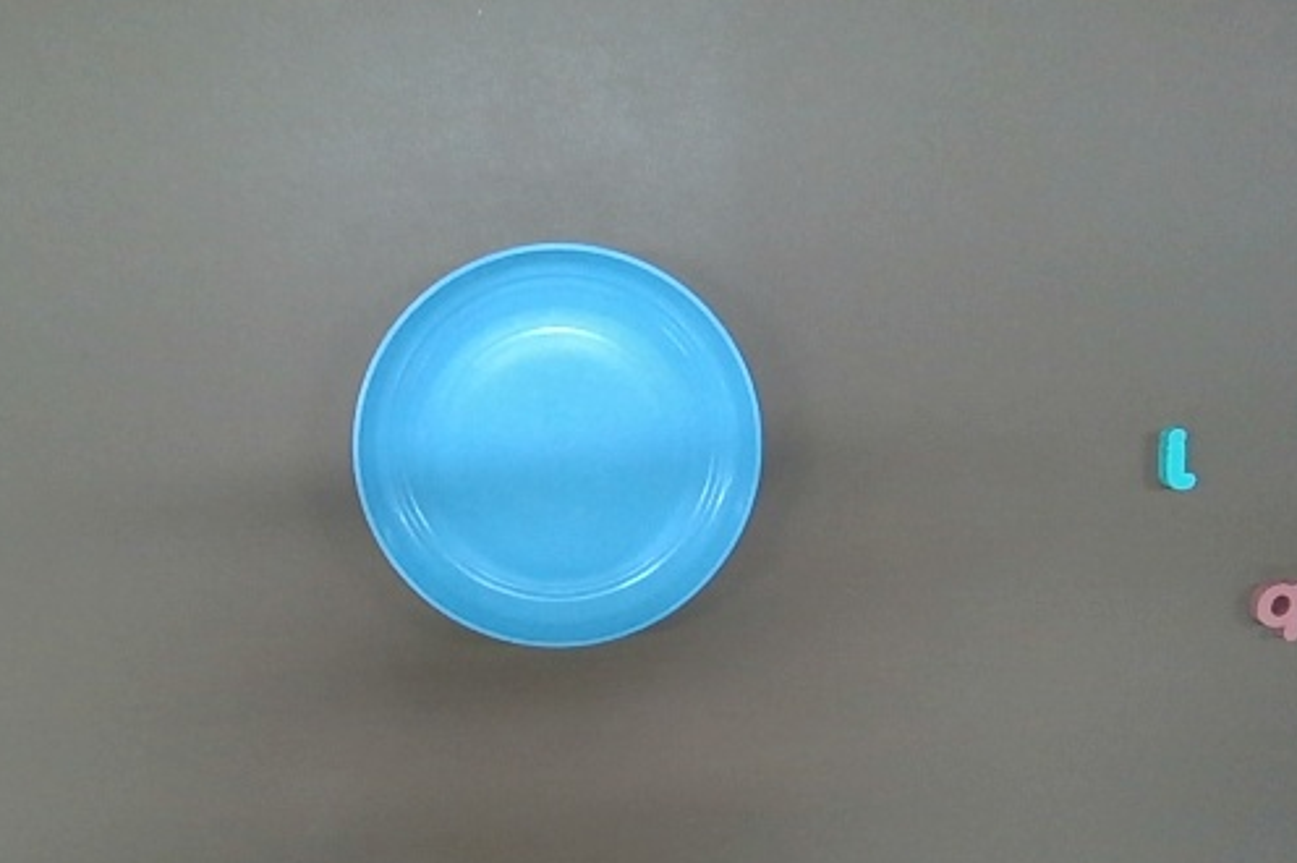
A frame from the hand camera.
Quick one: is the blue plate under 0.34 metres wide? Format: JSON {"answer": true}
